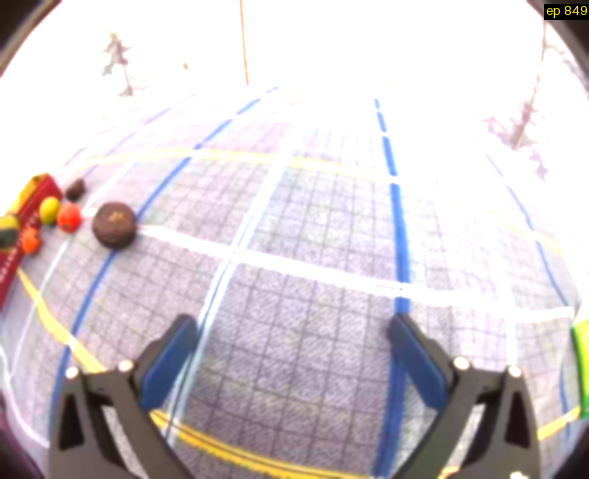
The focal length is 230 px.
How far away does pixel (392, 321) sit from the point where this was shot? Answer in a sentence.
The depth at pixel (392, 321) is 10.2 cm.
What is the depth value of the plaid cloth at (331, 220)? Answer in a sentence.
The estimated depth of the plaid cloth at (331, 220) from the camera is 15.4 cm.
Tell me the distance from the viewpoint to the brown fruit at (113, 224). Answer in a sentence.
The brown fruit at (113, 224) has a depth from the camera of 13.0 cm.
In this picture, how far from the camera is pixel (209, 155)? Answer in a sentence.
The estimated depth of pixel (209, 155) from the camera is 21.3 cm.
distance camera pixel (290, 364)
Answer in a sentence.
Pixel (290, 364) appears at a camera distance of 10.0 cm.
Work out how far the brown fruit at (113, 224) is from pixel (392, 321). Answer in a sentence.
The distance separating the brown fruit at (113, 224) and pixel (392, 321) is roughly 19.4 cm.
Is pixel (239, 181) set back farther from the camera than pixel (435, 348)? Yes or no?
Yes.
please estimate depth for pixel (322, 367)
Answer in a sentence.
The z-distance from the camera to pixel (322, 367) is 9.9 cm.
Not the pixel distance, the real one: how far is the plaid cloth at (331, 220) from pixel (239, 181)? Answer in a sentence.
The estimated distance from pixel (239, 181) to the plaid cloth at (331, 220) is 8.6 cm.
